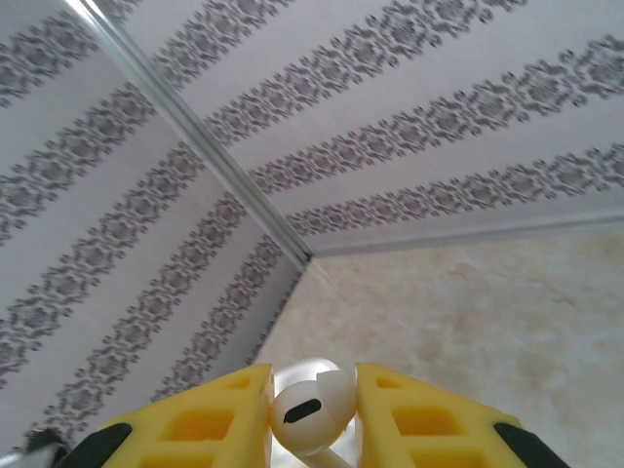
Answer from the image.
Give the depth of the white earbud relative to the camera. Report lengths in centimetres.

8.6 centimeters

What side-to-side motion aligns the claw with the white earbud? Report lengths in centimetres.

Left by 0.1 centimeters

